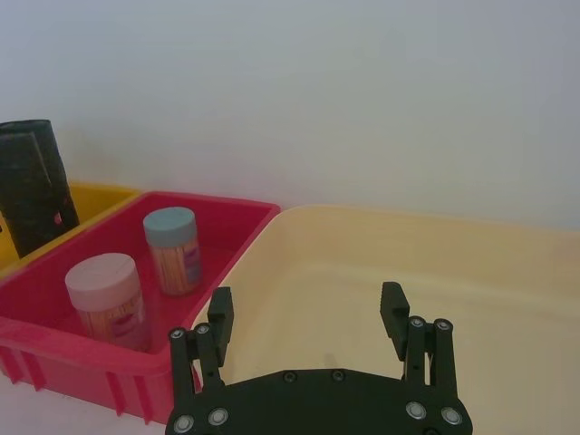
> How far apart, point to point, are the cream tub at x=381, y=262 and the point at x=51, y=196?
35 centimetres.
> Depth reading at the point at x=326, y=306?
34 centimetres.
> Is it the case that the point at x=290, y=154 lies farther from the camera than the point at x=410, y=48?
Yes.
